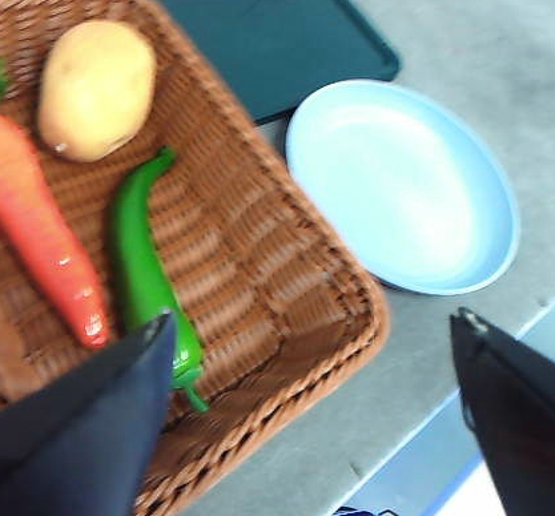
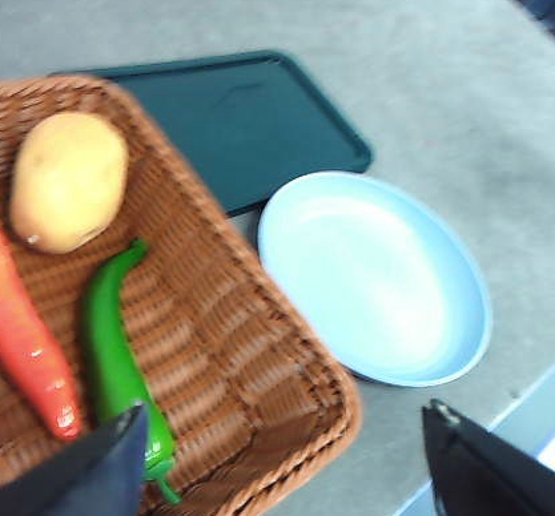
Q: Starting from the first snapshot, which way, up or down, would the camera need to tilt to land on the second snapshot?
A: Up
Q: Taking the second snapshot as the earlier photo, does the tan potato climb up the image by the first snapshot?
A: Yes
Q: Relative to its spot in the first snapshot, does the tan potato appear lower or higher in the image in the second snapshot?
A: Lower
